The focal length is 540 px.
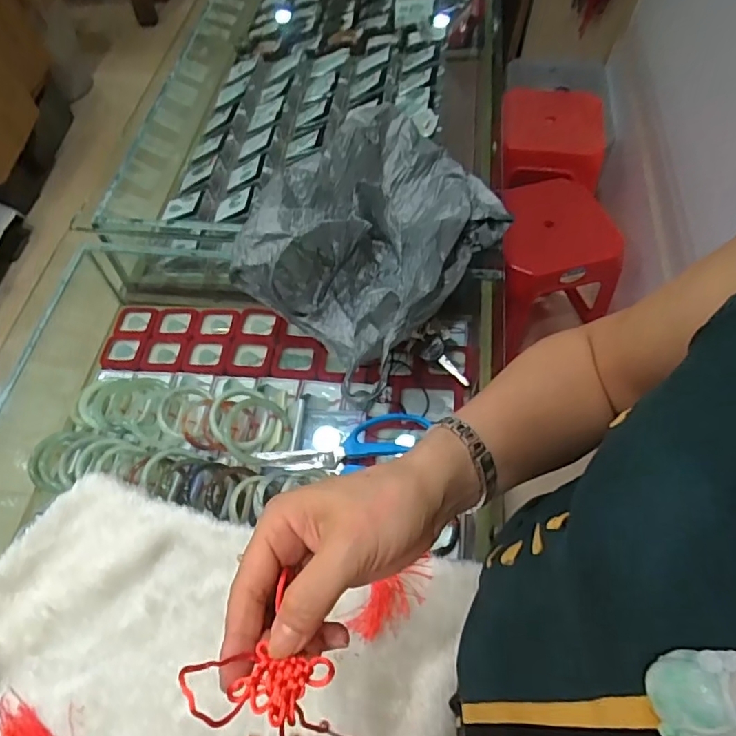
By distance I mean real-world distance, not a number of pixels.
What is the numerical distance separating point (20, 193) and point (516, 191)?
1.71 metres

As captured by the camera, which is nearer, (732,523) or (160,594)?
(732,523)

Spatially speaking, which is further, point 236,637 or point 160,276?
point 160,276

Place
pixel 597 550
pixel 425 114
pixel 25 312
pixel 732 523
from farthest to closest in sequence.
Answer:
pixel 25 312, pixel 425 114, pixel 597 550, pixel 732 523

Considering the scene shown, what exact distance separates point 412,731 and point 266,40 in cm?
123.0

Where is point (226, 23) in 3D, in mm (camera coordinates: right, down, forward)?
(-318, -767, 1198)

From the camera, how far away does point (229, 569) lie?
1.579 feet

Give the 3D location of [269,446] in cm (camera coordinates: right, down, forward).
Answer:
(-11.3, 9.0, 60.2)

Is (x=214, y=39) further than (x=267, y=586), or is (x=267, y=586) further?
(x=214, y=39)

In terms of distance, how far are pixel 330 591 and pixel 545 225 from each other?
132.4 cm

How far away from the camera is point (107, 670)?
435mm

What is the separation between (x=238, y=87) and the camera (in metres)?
1.04

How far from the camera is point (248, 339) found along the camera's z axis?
74.2 cm

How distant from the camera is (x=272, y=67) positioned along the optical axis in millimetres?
1053

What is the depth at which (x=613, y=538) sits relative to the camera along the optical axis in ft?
0.77

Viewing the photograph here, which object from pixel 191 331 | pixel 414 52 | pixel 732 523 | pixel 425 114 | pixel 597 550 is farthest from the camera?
pixel 414 52

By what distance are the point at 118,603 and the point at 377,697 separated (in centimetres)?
24.1

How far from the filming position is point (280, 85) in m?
1.05

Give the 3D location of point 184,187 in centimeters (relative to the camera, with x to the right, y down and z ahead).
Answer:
(-32.5, -31.8, 93.6)

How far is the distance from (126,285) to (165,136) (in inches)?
13.80

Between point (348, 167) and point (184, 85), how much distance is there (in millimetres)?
600

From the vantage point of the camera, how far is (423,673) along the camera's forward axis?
0.44 meters

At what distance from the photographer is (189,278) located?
82.2 centimetres
